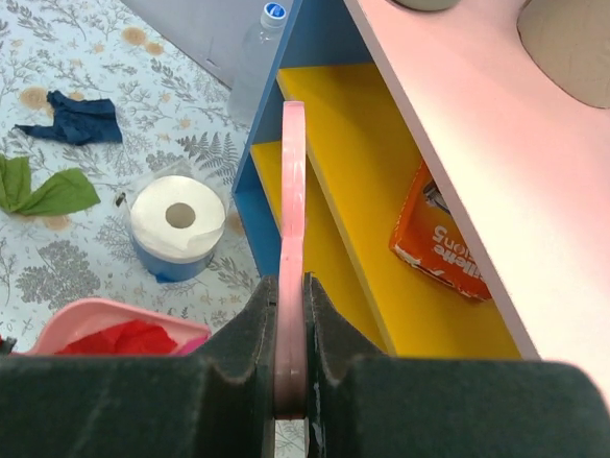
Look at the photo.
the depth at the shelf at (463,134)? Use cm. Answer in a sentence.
Relative to the camera, the shelf at (463,134) sits at a depth of 25cm.
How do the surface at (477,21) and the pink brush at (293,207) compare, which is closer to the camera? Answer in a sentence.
The nearer to the camera, of the surface at (477,21) and the pink brush at (293,207), is the pink brush at (293,207).
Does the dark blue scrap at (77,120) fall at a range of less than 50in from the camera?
Yep
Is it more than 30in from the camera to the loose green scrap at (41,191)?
Nope
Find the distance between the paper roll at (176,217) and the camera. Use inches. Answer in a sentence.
The distance between the lens and the paper roll at (176,217) is 19in.
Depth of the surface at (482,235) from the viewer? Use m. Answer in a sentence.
The camera is separated from the surface at (482,235) by 0.22m.
